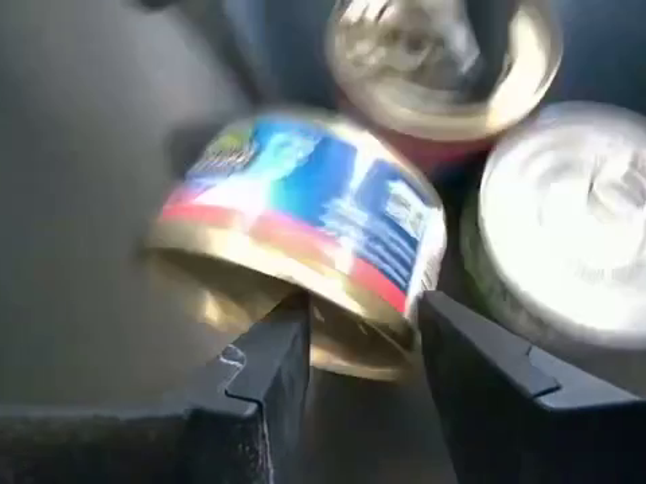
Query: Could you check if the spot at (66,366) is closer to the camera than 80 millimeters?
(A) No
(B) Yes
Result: A
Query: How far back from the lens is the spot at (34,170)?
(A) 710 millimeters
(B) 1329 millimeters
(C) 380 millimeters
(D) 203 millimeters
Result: D
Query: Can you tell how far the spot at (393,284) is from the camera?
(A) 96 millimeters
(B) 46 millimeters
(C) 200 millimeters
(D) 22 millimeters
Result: A
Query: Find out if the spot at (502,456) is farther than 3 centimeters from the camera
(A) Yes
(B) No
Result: A
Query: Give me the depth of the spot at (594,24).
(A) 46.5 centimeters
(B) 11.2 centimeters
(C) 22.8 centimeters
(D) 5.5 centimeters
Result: C
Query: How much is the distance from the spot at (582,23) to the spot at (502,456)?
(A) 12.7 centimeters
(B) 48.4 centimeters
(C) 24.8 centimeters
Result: C
